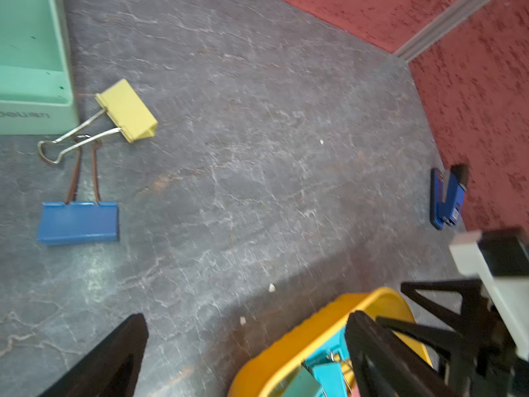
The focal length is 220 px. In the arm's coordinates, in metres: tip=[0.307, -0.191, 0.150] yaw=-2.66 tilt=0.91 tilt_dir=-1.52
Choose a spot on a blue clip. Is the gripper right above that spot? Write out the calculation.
Blue clip: at (77, 222)
Spot straight below the gripper: (176, 298)
Gap right in the picture: about -0.088 m
Gap up in the picture: about 0.057 m
Picture right, in the arm's axes = (cos(yaw), sin(yaw)) = (cos(-2.66), sin(-2.66)) = (-0.886, -0.463)
Picture up, in the arm's axes = (-sin(yaw), cos(yaw)) = (0.463, -0.886)
Move = gap right * picture right + gap up * picture up = -0.088 * (-0.886, -0.463) + 0.057 * (0.463, -0.886) = (0.104, -0.010) m
Goal = tip + move = (0.307, -0.191) + (0.104, -0.010) = (0.411, -0.201) m
Distance to move = sqrt(0.104^2 + (-0.010)^2) = 0.104 m
Lined up (within 0.02 m)? 0.104 >= 0.02, so no
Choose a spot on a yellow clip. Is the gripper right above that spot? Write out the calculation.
Yellow clip: at (127, 110)
Spot straight below the gripper: (176, 298)
Gap right in the picture: about -0.069 m
Gap up in the picture: about 0.164 m
Picture right, in the arm's axes = (cos(yaw), sin(yaw)) = (cos(-2.66), sin(-2.66)) = (-0.886, -0.463)
Picture up, in the arm's axes = (-sin(yaw), cos(yaw)) = (0.463, -0.886)
Move = gap right * picture right + gap up * picture up = -0.069 * (-0.886, -0.463) + 0.164 * (0.463, -0.886) = (0.137, -0.113) m
Goal = tip + move = (0.307, -0.191) + (0.137, -0.113) = (0.444, -0.304) m
Distance to move = sqrt(0.137^2 + (-0.113)^2) = 0.178 m
Lined up (within 0.02 m)? 0.178 >= 0.02, so no
